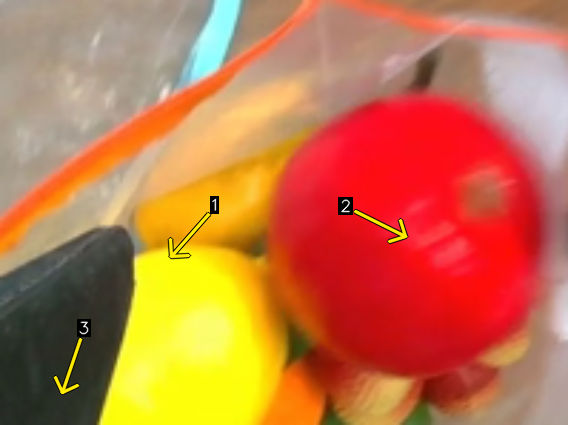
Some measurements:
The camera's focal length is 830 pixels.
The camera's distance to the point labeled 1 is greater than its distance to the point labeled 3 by 4.7 inches.
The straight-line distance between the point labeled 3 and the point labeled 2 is 3.8 inches.
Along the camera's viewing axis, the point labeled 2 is 8.0 inches out.
